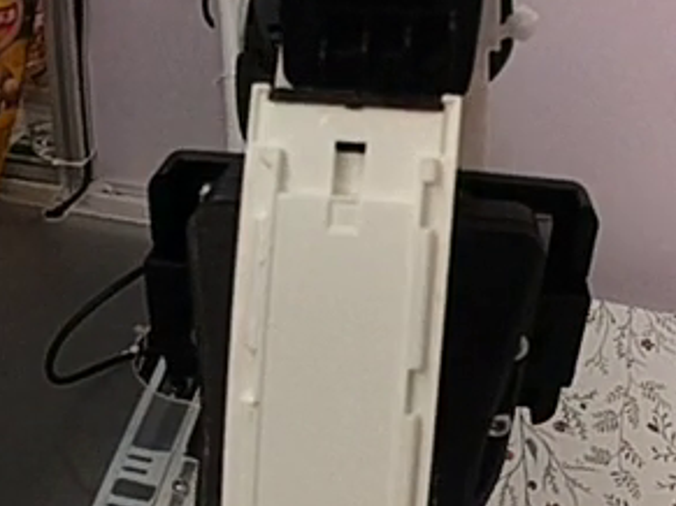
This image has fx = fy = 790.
Depth ordering question: the spot at pixel (94, 453) in front of the spot at pixel (182, 298) relative to the camera? Reply YES or NO. Answer: NO
What is the distance between the camera and the spot at pixel (672, 110)? A rough figure will do. Answer: ~26in
What's the depth of the spot at pixel (486, 458) in this frame? A rough figure will do. Answer: ~7in
Tell me how far into the scene the spot at pixel (598, 177) sits, measured from the camera. A rough figure will do. Answer: ~28in
How far back from the lens is the spot at pixel (412, 470)? A rough figure will do. Answer: ~4in
